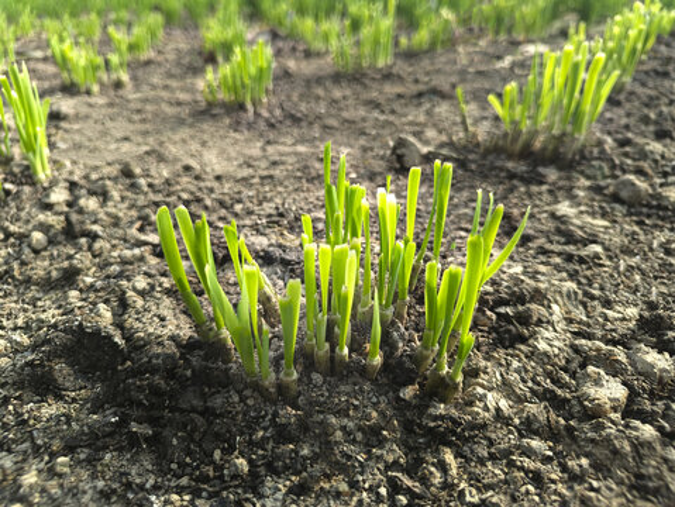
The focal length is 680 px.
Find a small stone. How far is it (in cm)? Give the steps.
Location: (601, 392)
Endpoints: (579, 373), (622, 410)
Size in the image = √((622 - 579)² + (410 - 373)²) = 57 px
Actual size ≈ 2.7 cm
Depth = focal length · actual size / size in the image = 680 · 2.7 / 57 = 32.2 cm
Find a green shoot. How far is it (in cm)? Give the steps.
Location: (178, 265)
Endpoints: (159, 209), (199, 327)
Size in the image = √((199 - 159)² + (327 - 209)²) = 125 px
Actual size ≈ 5.5 cm
Depth = focal length · actual size / size in the image = 680 · 5.5 / 125 = 29.9 cm
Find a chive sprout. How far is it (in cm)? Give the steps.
Location: (324, 311)
Endpoints: (321, 373), (324, 244)
Size in the image = √((324 - 321)² + (373 - 244)²) = 129 px
Actual size ≈ 6.2 cm
Depth = focal length · actual size / size in the image = 680 · 6.2 / 129 = 32.7 cm
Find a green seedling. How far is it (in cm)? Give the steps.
Location: (461, 300)
Endpoints: (427, 387), (500, 204)
Size in the image = √((500 - 427)² + (387 - 204)²) = 197 px
Actual size ≈ 8.8 cm
Depth = focal length · actual size / size in the image = 680 · 8.8 / 197 = 30.4 cm
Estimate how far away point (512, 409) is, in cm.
32.7
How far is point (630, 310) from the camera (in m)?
0.38
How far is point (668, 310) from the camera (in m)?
0.38
